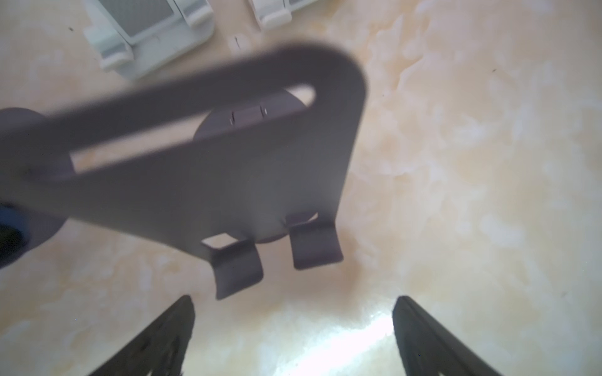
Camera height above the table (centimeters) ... 12
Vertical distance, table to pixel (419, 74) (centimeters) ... 0
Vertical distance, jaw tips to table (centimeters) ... 2
